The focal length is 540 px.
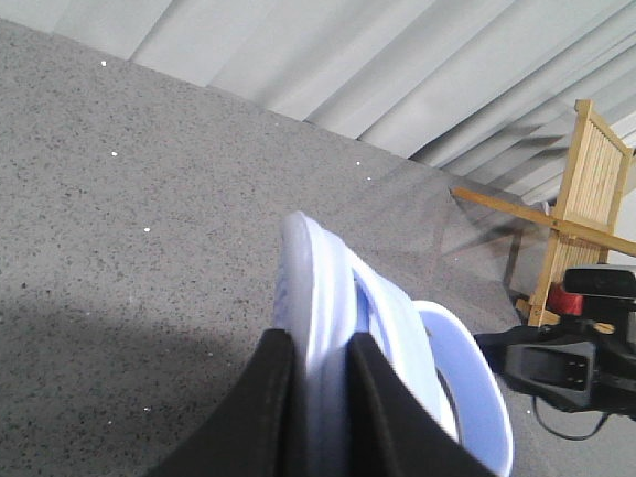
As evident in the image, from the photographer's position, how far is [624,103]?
1.113m

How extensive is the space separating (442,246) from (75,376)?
0.638 metres

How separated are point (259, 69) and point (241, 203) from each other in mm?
165

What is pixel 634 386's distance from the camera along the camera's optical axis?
38.9 centimetres

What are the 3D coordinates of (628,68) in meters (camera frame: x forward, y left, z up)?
(0.966, -0.555, 0.303)

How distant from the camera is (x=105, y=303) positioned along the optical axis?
0.362m

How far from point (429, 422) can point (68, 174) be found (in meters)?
0.371

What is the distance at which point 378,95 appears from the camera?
72.7cm

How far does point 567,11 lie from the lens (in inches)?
28.35

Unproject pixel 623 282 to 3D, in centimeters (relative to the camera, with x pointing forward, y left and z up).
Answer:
(43.4, -24.1, -3.4)

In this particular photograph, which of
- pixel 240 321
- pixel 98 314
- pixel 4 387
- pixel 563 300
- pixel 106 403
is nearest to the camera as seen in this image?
pixel 4 387

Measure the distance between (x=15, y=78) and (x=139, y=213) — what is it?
0.129 metres

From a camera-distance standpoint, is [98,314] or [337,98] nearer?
[98,314]

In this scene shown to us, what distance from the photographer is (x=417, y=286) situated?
0.728 meters

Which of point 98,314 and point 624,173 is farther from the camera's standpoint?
point 624,173

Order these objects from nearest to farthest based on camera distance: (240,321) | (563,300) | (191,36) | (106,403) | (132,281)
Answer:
(106,403), (132,281), (240,321), (191,36), (563,300)

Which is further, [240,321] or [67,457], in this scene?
[240,321]

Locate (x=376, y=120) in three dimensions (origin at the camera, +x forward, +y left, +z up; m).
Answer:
(0.793, -0.086, 0.174)

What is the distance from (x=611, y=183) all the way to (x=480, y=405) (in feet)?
3.566

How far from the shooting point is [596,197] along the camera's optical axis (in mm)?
1096

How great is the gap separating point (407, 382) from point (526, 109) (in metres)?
0.942

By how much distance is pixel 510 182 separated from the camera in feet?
4.206

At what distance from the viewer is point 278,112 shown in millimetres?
674
